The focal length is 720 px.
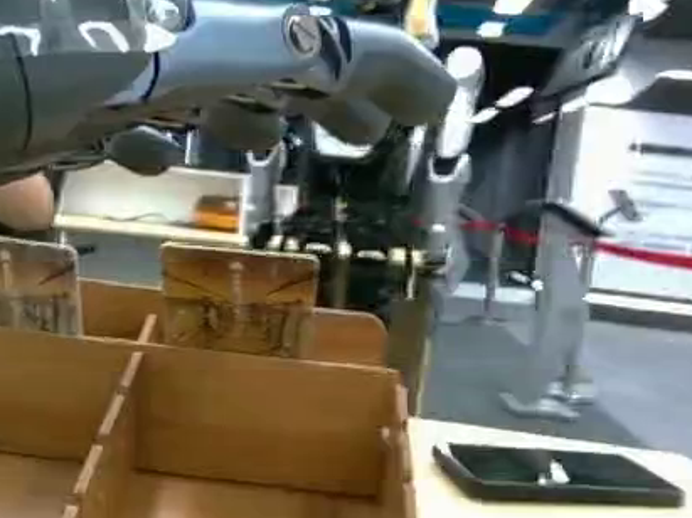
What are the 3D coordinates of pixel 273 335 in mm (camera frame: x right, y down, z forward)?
(-25, 26, 243)

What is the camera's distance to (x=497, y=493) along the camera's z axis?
0.440 m

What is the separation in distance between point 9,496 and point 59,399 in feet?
0.121

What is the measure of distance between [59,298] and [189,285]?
4.7 centimetres

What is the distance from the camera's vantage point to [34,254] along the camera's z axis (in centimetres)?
23.1

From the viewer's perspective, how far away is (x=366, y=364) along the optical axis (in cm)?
26.9

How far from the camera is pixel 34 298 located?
23.7 centimetres

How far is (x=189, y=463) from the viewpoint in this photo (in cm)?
25.0

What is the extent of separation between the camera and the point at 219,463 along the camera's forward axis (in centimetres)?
25.1

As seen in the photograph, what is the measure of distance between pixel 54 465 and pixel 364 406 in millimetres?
113

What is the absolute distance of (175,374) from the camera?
0.244 metres

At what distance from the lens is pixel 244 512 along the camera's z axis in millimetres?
240

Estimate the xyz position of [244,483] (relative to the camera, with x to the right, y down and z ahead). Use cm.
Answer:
(-3.7, 8.1, 25.3)

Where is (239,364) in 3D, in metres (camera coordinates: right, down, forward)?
(-0.037, 0.036, 0.244)

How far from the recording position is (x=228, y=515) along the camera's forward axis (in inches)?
9.34
